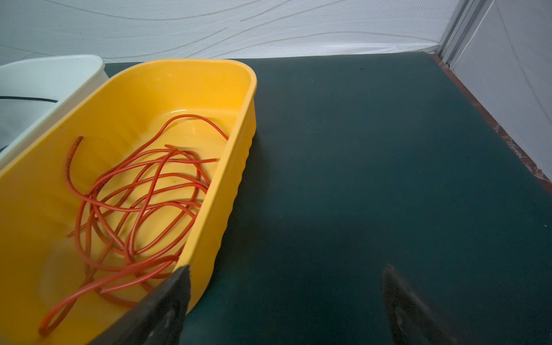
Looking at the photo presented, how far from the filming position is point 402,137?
22.9cm

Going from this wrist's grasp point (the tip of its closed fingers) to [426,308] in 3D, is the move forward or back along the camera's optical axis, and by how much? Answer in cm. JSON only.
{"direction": "back", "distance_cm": 2.6}

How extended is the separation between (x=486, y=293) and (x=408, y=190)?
84mm

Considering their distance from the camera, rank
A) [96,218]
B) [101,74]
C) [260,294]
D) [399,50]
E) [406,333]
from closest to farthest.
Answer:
[406,333]
[260,294]
[96,218]
[101,74]
[399,50]

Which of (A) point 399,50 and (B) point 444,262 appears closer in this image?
(B) point 444,262

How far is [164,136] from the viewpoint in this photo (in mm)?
245

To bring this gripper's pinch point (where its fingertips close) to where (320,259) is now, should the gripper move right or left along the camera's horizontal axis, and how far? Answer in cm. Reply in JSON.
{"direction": "right", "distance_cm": 2.9}

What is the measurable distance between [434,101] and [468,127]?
0.052 metres

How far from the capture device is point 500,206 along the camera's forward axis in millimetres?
174

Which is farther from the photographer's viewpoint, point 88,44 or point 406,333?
point 88,44

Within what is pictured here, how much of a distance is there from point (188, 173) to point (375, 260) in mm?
195

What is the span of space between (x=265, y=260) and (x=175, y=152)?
0.494ft

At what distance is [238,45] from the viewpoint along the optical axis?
377 millimetres

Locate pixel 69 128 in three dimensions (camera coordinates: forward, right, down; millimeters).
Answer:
(174, -194, -31)

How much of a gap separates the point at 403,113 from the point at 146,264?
30.8cm

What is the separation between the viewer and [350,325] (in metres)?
0.131

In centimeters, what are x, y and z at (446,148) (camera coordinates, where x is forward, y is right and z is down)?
(21.6, 17.9, -1.9)

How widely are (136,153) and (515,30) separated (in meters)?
0.515

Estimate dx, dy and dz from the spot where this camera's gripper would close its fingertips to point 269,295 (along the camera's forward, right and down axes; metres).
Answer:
(0.049, -0.011, 0.040)

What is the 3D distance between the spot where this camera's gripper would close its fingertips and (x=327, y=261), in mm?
73

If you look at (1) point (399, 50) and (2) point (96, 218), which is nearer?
(2) point (96, 218)

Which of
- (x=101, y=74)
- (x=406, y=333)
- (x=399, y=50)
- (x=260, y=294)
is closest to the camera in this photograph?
(x=406, y=333)

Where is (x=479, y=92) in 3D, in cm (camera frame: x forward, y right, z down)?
(31.6, 31.5, -11.3)

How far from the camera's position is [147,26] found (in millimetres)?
354

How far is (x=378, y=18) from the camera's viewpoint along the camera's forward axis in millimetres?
341

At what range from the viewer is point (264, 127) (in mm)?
252

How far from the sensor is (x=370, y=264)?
0.153 meters
